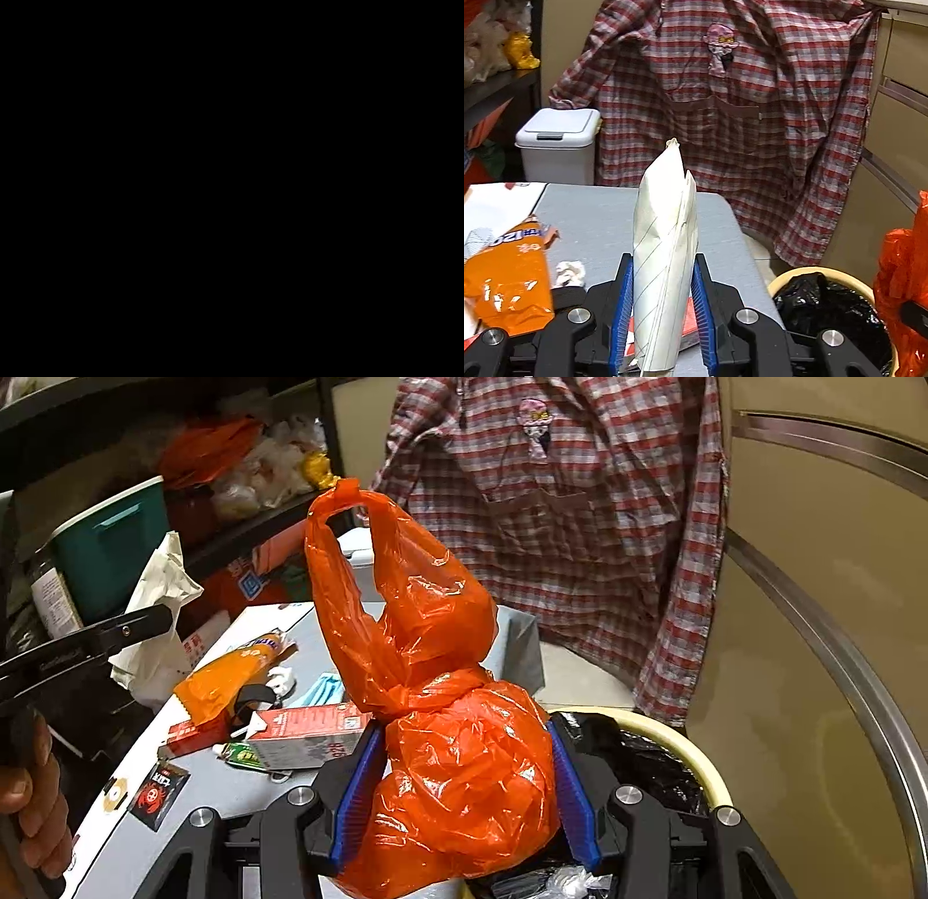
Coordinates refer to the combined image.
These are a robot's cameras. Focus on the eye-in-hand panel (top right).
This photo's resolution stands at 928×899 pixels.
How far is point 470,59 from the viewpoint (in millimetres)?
410

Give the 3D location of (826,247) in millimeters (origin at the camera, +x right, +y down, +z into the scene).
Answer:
(346, 153, 692)

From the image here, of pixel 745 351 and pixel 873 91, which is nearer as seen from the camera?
pixel 745 351

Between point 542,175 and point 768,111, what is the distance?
597 millimetres

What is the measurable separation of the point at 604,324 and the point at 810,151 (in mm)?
671

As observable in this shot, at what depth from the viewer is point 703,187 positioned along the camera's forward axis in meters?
0.952

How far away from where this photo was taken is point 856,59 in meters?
0.567

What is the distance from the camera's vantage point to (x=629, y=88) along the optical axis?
815 millimetres

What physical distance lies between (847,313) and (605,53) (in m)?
0.839

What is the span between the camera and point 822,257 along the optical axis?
2.318ft

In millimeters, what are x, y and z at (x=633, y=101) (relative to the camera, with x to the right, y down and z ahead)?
(-189, -270, 839)

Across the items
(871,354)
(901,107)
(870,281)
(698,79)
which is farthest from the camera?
(698,79)

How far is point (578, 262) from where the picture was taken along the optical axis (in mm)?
321

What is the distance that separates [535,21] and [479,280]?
28.67 inches

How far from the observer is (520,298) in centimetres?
22.9

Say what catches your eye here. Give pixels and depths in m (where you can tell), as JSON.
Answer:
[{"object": "crumpled tissue", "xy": [571, 274], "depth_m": 0.306}, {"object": "orange snack wrapper", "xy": [506, 283], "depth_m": 0.237}, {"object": "white lidded bin", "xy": [557, 148], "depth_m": 0.593}, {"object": "plaid shirt", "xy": [734, 97], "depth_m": 0.760}, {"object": "orange bag", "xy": [910, 283]}]

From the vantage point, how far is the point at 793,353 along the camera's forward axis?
70 millimetres

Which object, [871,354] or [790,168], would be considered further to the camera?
[790,168]
